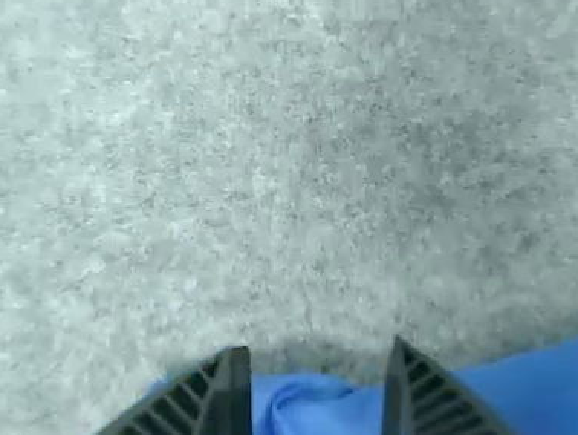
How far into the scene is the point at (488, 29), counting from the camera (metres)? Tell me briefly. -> From the viewpoint of this photo, the point at (488, 29) is 0.25 metres away.
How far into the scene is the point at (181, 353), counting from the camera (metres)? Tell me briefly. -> From the viewpoint of this photo, the point at (181, 353) is 0.24 metres away.
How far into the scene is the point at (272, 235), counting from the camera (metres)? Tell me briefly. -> From the viewpoint of this photo, the point at (272, 235) is 0.24 metres away.
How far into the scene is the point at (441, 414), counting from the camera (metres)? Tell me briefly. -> From the viewpoint of this photo, the point at (441, 414) is 0.11 metres away.
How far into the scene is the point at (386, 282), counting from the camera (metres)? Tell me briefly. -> From the viewpoint of this photo, the point at (386, 282) is 0.24 metres away.
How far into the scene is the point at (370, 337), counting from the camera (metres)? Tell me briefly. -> From the viewpoint of this photo, the point at (370, 337) is 0.23 metres away.
